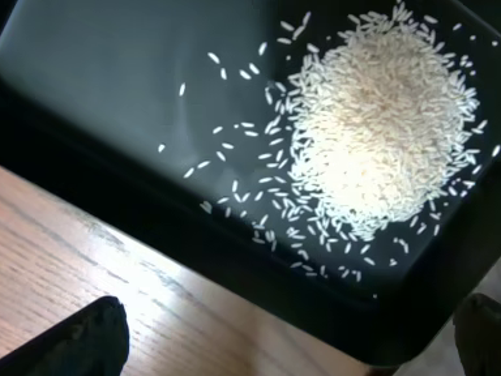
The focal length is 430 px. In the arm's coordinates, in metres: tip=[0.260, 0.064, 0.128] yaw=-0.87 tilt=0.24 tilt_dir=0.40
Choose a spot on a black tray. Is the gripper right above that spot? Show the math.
Black tray: pixel (72, 125)
Where the gripper would land: (269, 174)
Offset right in the image ≈ -0.100 m
Offset up in the image ≈ 0.026 m
Image right, in the arm's axes = (cos(yaw), sin(yaw)) = (cos(-0.87), sin(-0.87)) = (0.645, -0.764)
Image up, in the arm's axes = (-sin(yaw), cos(yaw)) = (0.764, 0.645)
Move = offset right × image right + offset up × image up = -0.100 × (0.645, -0.764) + 0.026 × (0.764, 0.645) = (-0.045, 0.093) m
Goal = tip + move = (0.260, 0.064) + (-0.045, 0.093) = (0.215, 0.157) m
Distance to move = √((-0.045)² + 0.093²) = 0.103 m
Lined up (within 0.02 m)? 0.103 ≥ 0.02, so no
